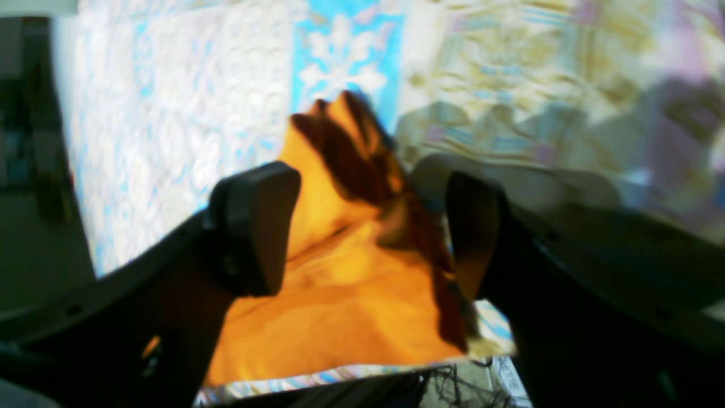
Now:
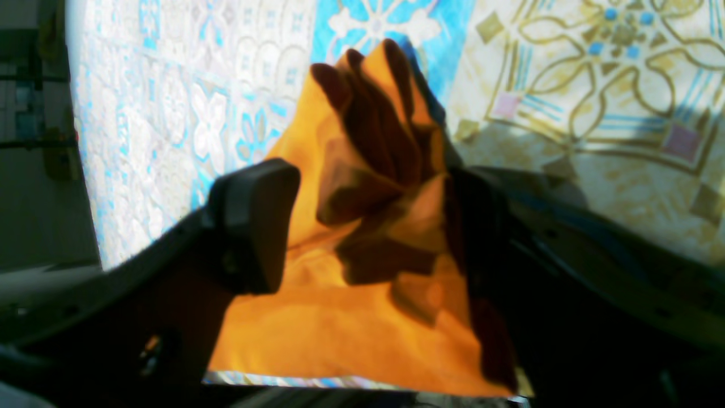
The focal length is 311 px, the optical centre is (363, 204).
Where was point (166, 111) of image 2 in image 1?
[165, 150]
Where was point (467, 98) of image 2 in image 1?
[408, 131]
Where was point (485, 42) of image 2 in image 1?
[415, 89]
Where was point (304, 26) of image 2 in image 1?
[281, 78]
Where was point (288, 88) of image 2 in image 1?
[273, 127]
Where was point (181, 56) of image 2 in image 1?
[177, 103]
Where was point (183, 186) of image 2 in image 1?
[184, 217]
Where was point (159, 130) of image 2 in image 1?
[158, 167]
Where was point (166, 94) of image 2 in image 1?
[164, 135]
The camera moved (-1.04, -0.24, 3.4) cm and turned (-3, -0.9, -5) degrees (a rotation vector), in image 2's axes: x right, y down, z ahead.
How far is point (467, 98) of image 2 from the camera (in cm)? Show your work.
Same point in image 1: (408, 131)
Lens distortion: small
Corrected for the turn = (408, 131) rotated by (3, 0.9, 5) degrees = (421, 118)
Parallax in x = 421 − 467 = -46 px
Pixels from centre = 421 − 363 = 58 px
Depth = (focal length × move right − pixels from centre × move ahead) / parallax = (311 × (-1.04) − 58 × 3.4) / (-46) = (-323.44 − 197.2) / (-46) = -520.64 / (-46) = 11.3 cm
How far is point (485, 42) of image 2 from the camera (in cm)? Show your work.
Same point in image 1: (415, 89)
Lens distortion: small
Corrected for the turn = (415, 89) rotated by (3, 0.9, 5) degrees = (432, 75)
Parallax in x = 432 − 485 = -53 px
Pixels from centre = 432 − 363 = 69 px
Depth = (focal length × move right − pixels from centre × move ahead) / parallax = (311 × (-1.04) − 69 × 3.4) / (-53) = (-323.44 − 234.6) / (-53) = -558.04 / (-53) = 10.5 cm
